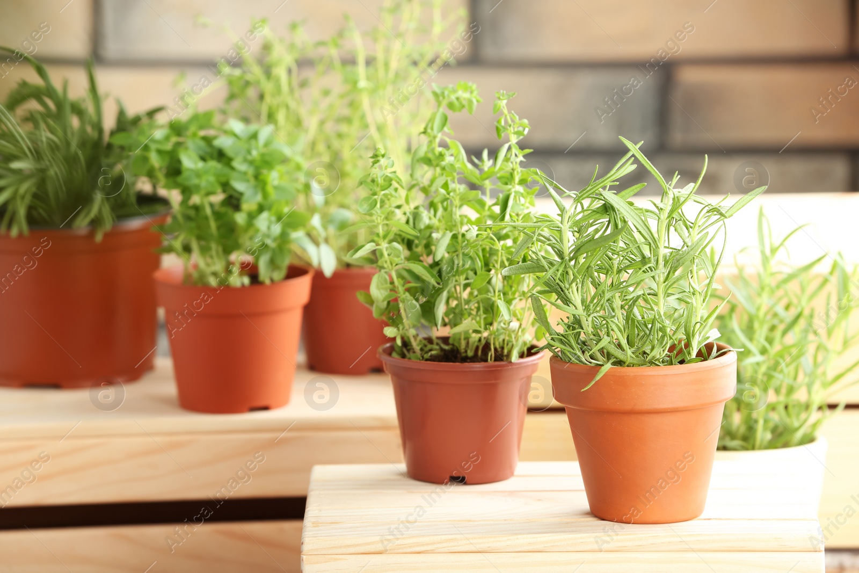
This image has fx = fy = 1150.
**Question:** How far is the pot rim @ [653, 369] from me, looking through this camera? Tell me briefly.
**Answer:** Maybe 653 mm.

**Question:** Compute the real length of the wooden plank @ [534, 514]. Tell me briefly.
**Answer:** 309 mm.

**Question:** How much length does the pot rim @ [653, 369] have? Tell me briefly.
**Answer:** Somewhere around 105 mm.

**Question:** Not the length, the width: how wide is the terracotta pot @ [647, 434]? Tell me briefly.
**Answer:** Approximately 107 mm.

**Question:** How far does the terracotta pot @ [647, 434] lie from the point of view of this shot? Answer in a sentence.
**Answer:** The terracotta pot @ [647, 434] sits about 664 mm away.

